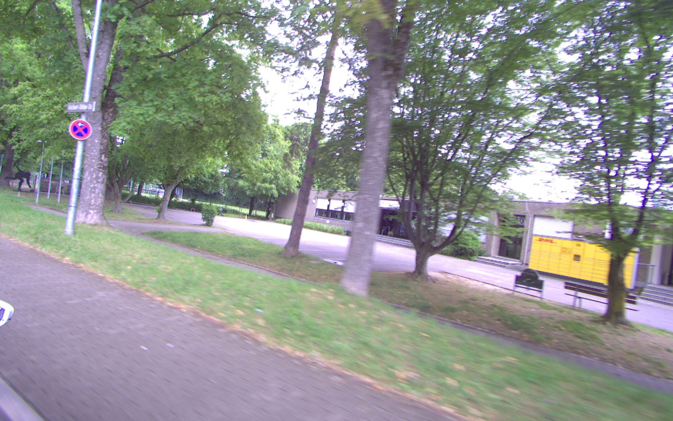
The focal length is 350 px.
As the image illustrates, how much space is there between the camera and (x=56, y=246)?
6.62 meters

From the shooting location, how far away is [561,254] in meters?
18.2

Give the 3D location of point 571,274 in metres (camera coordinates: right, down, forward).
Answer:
(11.99, 2.70, 17.77)

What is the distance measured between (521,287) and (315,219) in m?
29.2

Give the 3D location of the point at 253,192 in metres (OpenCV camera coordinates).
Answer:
(-10.62, -3.39, 43.66)

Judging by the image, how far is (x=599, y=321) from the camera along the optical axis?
10.1 m

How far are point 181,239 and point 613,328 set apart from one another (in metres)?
16.3

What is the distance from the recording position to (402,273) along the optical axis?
1397 centimetres

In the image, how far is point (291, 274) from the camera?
1221cm

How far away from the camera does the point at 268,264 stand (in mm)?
13208

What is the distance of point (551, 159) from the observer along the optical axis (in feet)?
43.4

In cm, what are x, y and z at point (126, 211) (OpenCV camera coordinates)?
(-1614, -59, 2633)

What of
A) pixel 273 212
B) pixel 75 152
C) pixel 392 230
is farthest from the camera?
pixel 273 212

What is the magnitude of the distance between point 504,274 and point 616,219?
9.28m

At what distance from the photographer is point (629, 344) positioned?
8.70 meters

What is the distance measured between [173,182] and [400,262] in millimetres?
15097

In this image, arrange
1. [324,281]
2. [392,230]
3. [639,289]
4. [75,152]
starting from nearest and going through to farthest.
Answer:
[324,281]
[639,289]
[75,152]
[392,230]

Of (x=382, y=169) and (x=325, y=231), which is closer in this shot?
(x=382, y=169)

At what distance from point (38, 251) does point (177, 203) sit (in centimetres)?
4558

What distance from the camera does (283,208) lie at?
1855 inches

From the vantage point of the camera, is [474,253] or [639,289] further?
[474,253]

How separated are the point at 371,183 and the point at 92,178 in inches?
361

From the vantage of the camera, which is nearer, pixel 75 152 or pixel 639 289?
pixel 639 289
